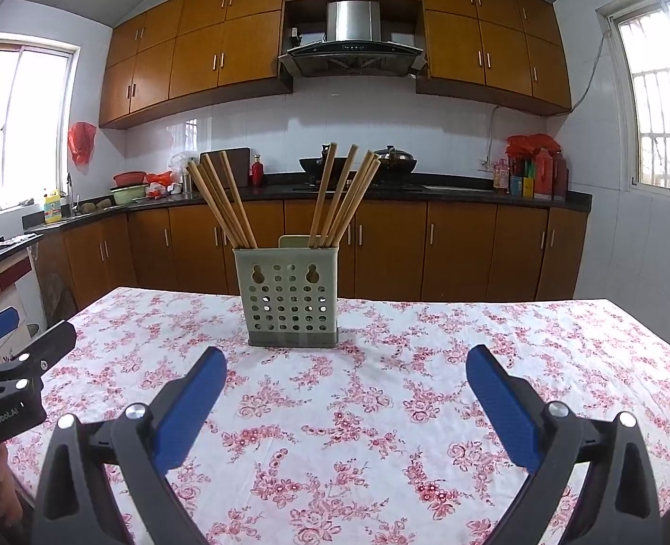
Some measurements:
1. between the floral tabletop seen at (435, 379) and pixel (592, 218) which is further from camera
pixel (592, 218)
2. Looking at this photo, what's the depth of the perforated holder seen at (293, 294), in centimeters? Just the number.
36.8
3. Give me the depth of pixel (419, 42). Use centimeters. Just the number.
142.1
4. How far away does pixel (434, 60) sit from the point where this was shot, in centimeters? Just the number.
133.3
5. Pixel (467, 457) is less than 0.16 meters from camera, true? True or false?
false
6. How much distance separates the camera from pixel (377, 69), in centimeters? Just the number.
159.6
